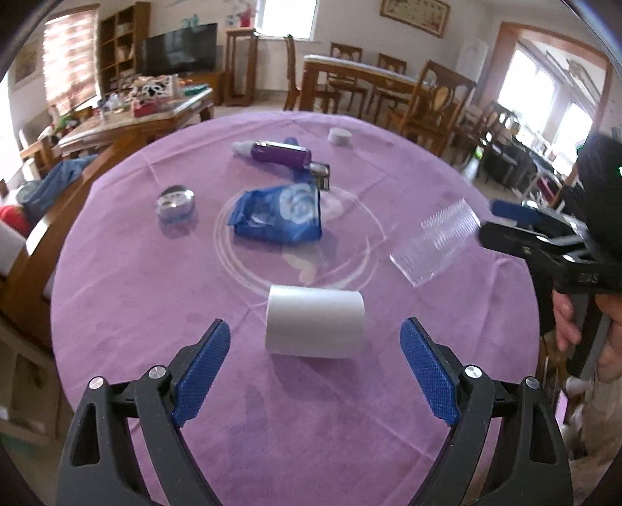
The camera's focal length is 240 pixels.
Depth comparison between point column 494, row 152 and the white paper cup @ column 314, row 326: which is farther? -> Point column 494, row 152.
What depth does the camera see the crumpled blue wrapper @ column 278, row 215 at? A rough figure will do. Write numbers in words. -> One hundred ninety-eight millimetres.
Let me check the distance from the white paper cup @ column 314, row 326 to point column 494, row 152. A rough figure will do. Write numbers in words. -> Three thousand fifty-three millimetres.
What's farther from the viewpoint: point column 392, row 77 or the purple tube @ column 278, row 153? -> Point column 392, row 77.
I want to know how far point column 333, row 207 is from the camera. A rough figure will do. Write numbers in words. -> Two hundred forty-seven millimetres.
Point column 332, row 424 or point column 247, row 249: which one is nearer the camera? -> Point column 332, row 424.
